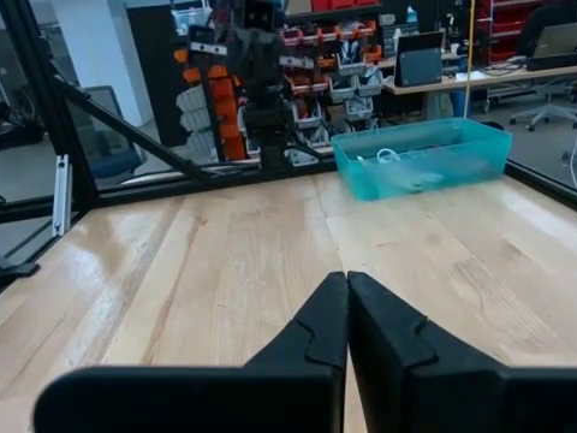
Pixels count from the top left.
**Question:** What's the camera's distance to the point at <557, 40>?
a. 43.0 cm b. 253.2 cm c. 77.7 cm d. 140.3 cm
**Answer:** b. 253.2 cm

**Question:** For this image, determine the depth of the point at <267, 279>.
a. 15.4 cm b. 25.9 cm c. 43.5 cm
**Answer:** c. 43.5 cm

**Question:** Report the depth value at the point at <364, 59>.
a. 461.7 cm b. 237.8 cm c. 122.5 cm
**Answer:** b. 237.8 cm

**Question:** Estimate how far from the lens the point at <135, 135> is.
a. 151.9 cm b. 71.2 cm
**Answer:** b. 71.2 cm

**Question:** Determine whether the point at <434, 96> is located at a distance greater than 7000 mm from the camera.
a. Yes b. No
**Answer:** b. No

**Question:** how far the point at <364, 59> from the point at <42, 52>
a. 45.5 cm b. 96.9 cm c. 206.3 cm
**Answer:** c. 206.3 cm

